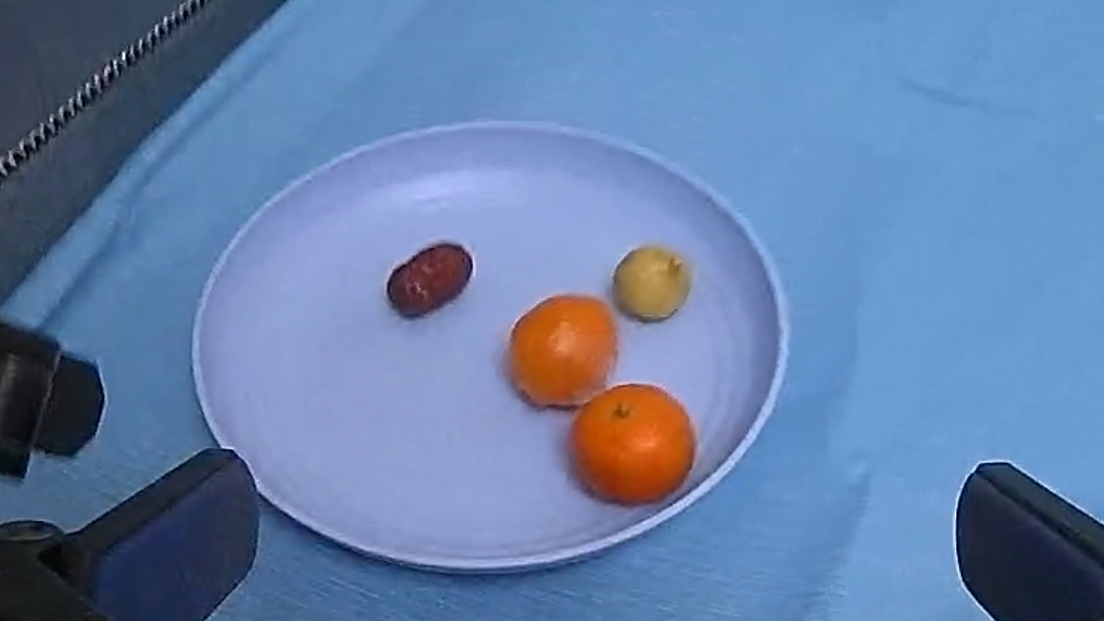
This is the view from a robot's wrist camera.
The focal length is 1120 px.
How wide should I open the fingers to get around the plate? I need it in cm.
20.0 cm
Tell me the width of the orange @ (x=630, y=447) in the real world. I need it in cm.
3.8 cm
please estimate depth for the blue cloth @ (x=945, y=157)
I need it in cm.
47.6 cm
